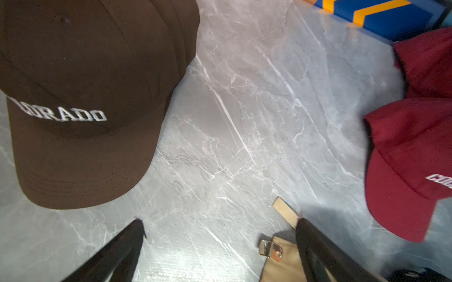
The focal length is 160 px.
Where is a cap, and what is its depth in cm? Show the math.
Location: (408, 176)
Opposite edges: (408, 99), (408, 240)
Span in pixels = 240 - 99 = 141 px
True span ≈ 22.9 cm
Distance = focal length · true span / span in pixels = 160 · 22.9 / 141 = 26.0 cm
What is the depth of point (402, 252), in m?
0.29
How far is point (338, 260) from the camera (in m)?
0.07
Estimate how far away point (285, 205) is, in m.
0.25
